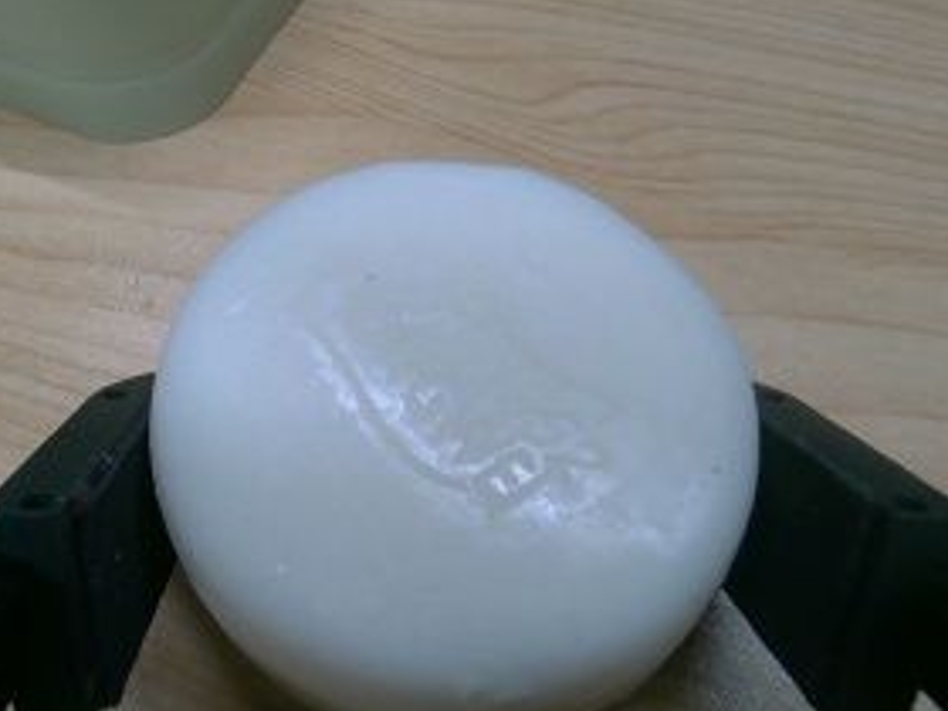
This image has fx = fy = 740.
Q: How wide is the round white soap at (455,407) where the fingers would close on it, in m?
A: 0.059 meters.
